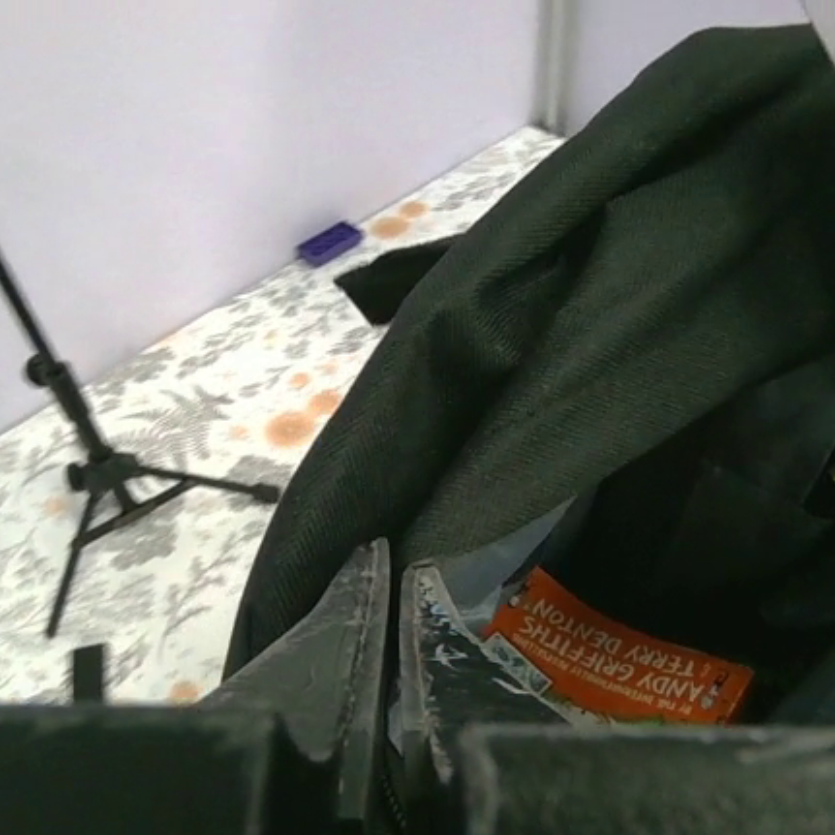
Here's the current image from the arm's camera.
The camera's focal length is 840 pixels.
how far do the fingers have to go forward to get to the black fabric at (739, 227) Looks like 3.1 in.
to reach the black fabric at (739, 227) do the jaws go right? yes
